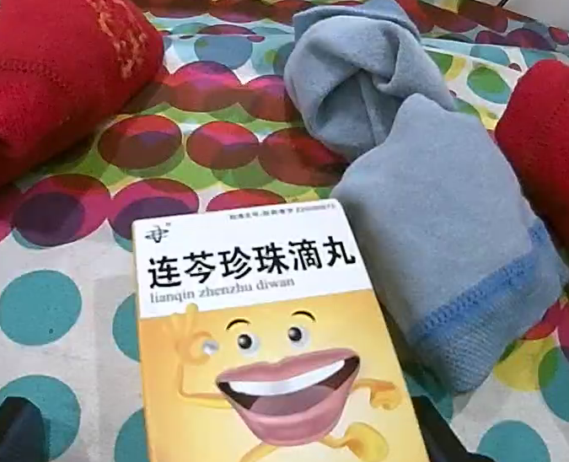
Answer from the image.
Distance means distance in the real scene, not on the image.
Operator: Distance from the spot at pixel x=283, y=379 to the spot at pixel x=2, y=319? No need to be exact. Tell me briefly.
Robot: About 84 mm, straight-line.
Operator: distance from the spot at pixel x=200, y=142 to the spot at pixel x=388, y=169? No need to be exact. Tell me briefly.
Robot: Somewhere around 77 mm.
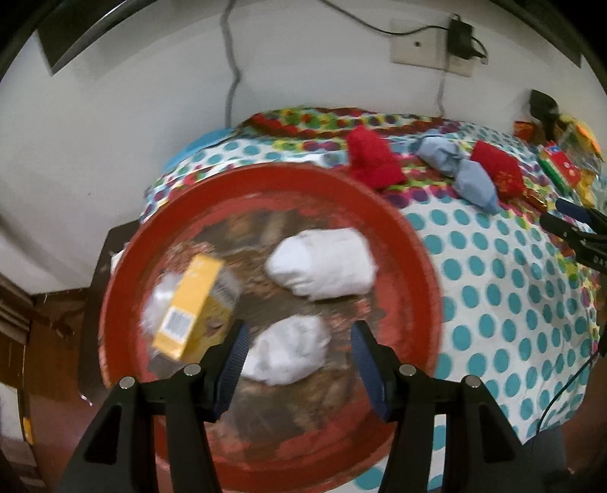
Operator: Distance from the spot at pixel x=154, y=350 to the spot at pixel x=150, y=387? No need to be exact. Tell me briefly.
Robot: About 168 mm, straight-line.
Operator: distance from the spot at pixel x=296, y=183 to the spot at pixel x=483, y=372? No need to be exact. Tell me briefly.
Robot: Somewhere around 281 mm.
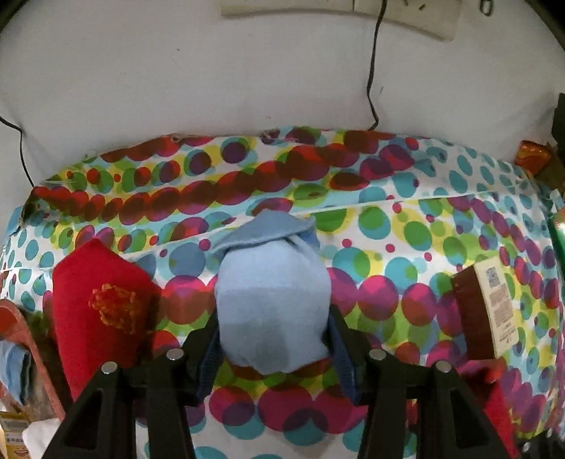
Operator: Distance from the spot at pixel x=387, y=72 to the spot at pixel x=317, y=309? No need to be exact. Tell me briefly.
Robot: About 179 mm, straight-line.
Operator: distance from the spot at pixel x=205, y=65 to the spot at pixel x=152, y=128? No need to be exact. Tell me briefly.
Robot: Somewhere around 77 mm.
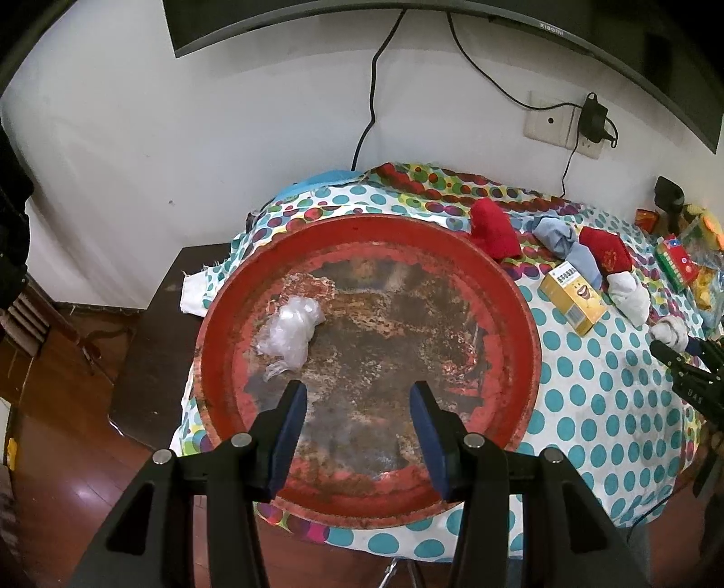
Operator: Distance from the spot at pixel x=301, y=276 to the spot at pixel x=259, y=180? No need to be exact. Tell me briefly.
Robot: About 288 mm, straight-line.
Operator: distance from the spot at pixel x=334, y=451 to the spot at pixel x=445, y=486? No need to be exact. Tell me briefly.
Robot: Somewhere around 169 mm.
